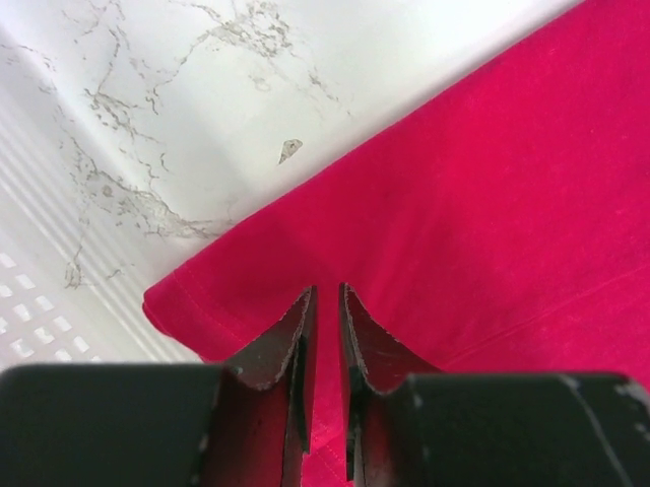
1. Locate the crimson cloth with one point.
(488, 203)
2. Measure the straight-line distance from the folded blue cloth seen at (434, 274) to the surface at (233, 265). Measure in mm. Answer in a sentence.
This image doesn't seem to have a folded blue cloth in it.
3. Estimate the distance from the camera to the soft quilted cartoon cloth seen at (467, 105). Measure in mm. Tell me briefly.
I don't see a soft quilted cartoon cloth.
